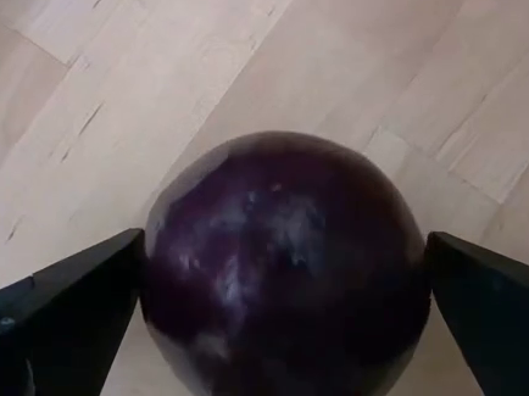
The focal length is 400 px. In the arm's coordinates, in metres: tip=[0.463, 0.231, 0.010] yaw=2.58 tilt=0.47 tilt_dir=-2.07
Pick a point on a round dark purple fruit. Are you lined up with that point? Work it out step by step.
Round dark purple fruit: pixel (283, 261)
Going straight down, the gripper lands at: (287, 249)
Offset right in the picture ≈ -0.002 m
Offset up in the picture ≈ 0.000 m
Picture right, in the arm's axes = (cos(yaw), sin(yaw)) = (cos(2.58), sin(2.58)) = (-0.846, 0.533)
Picture up, in the arm's axes = (-sin(yaw), cos(yaw)) = (-0.533, -0.846)
Move = offset right * picture right + offset up * picture up = -0.002 * (-0.846, 0.533) + 0.000 * (-0.533, -0.846) = (0.002, -0.001) m
Target = tip + move = (0.463, 0.231) + (0.002, -0.001) = (0.465, 0.230) m
Length of the move = sqrt(0.002^2 + (-0.001)^2) = 0.002 m
Lined up (within 0.02 m)? 0.002 < 0.02, so yes
